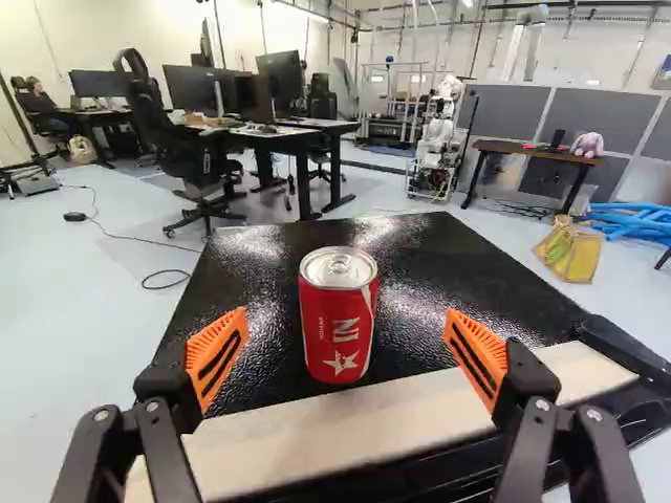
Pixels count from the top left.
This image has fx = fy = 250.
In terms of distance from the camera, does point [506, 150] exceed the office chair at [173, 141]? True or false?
True.
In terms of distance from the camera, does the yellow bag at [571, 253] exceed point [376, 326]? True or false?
True.
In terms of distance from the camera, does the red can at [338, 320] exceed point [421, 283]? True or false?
False.
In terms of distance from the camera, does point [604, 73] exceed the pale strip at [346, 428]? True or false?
True.
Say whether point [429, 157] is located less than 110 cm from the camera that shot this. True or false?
False.
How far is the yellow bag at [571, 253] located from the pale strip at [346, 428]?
roughly 2106 mm
